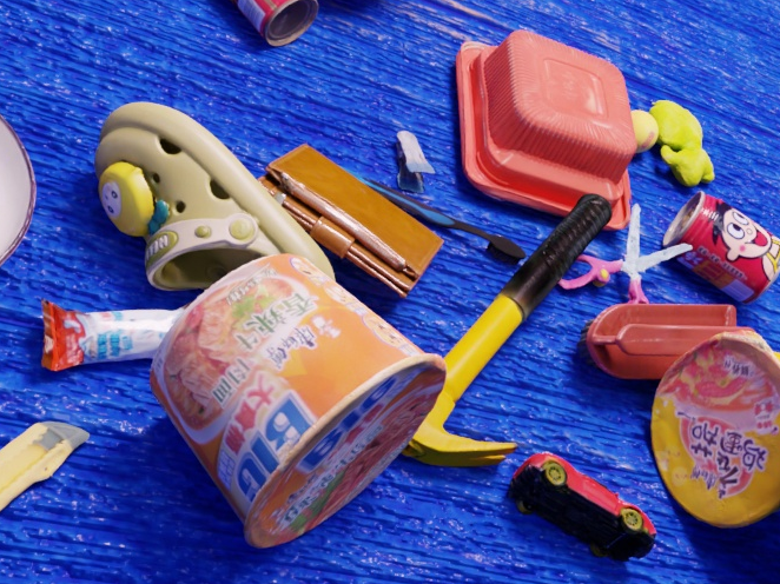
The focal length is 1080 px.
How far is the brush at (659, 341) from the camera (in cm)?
84.7
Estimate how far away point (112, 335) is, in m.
0.652
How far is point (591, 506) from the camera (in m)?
0.723
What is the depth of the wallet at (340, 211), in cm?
77.7
